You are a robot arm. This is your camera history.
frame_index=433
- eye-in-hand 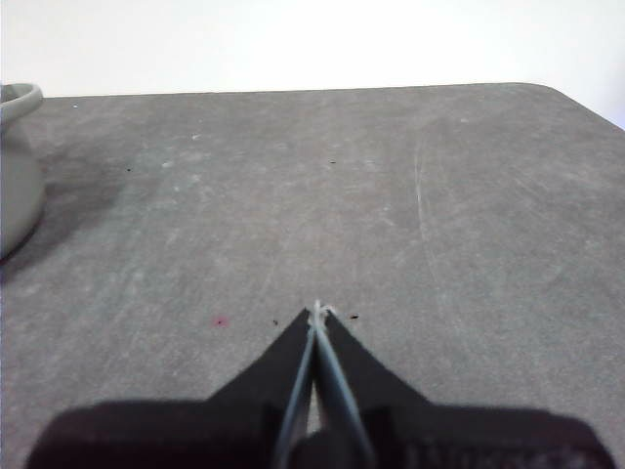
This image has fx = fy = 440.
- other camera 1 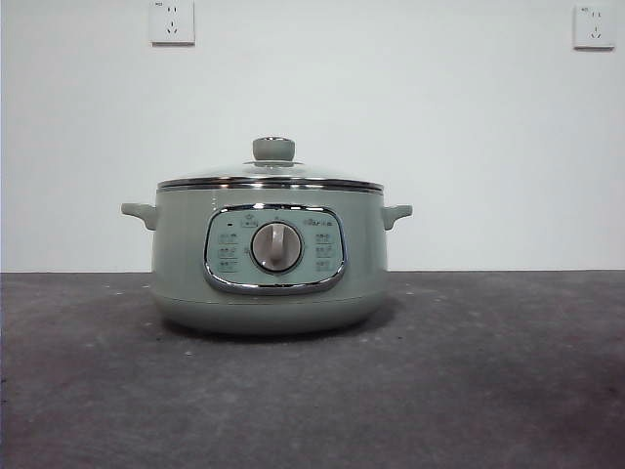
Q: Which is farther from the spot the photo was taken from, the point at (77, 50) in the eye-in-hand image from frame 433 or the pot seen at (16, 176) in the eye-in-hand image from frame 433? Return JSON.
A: {"answer": "point at (77, 50) in the eye-in-hand image from frame 433"}
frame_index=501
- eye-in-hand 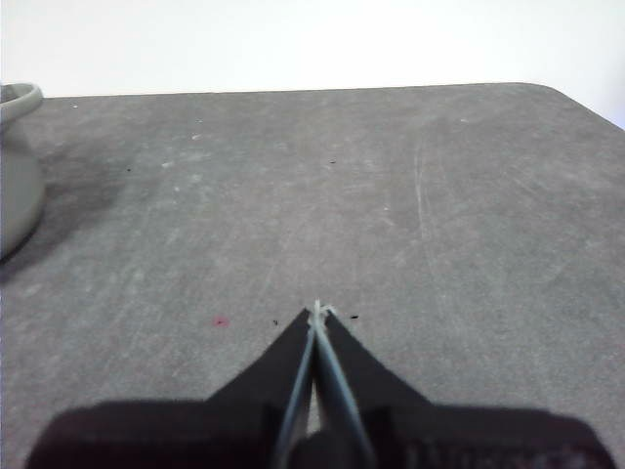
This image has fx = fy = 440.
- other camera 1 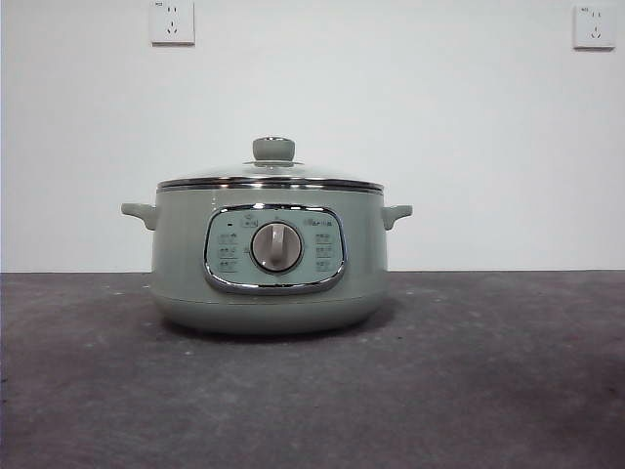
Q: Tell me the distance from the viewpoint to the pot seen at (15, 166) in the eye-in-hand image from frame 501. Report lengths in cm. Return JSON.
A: {"answer_cm": 33.4}
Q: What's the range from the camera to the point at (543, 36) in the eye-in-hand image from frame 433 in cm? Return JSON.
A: {"answer_cm": 69.7}
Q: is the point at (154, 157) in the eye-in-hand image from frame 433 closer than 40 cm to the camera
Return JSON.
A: {"answer": false}
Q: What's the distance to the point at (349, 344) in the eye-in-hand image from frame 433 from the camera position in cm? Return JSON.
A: {"answer_cm": 10.5}
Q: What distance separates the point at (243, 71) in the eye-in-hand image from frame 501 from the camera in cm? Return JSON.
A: {"answer_cm": 71.3}
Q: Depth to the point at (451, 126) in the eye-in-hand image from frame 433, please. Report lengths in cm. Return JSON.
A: {"answer_cm": 58.7}
